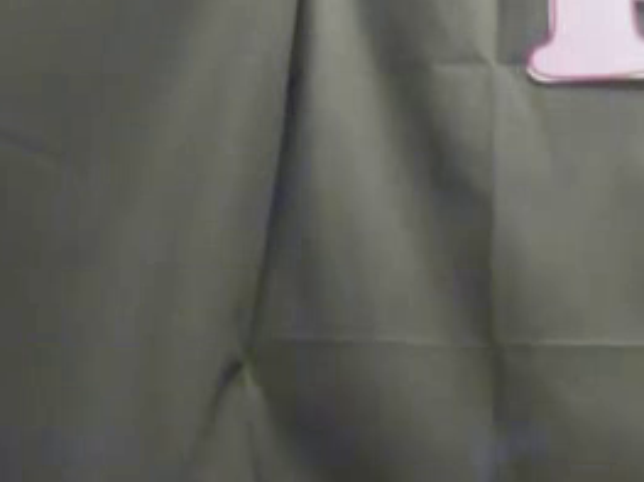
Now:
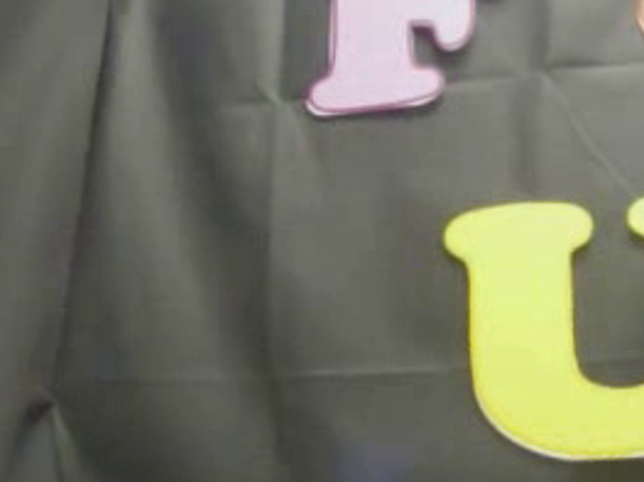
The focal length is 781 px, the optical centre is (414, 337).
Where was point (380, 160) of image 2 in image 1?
[606, 130]
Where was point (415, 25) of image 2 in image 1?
[637, 0]
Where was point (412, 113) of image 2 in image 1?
[638, 86]
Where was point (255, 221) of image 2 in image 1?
[477, 184]
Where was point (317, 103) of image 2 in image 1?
[538, 70]
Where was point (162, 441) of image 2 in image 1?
[366, 407]
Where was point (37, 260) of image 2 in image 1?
[234, 212]
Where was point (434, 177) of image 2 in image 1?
out of view
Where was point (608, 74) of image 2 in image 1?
out of view
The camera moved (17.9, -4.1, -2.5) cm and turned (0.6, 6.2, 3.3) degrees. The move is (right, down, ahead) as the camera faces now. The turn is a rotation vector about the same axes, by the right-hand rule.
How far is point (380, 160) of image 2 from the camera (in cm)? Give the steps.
In image 1: (606, 130)
Lens distortion: too large to triangulate
Depth by eye ≈ 103.1 cm
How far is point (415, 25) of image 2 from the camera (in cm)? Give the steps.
In image 1: (637, 0)
Lens distortion: too large to triangulate
Depth by eye ≈ 107.3 cm
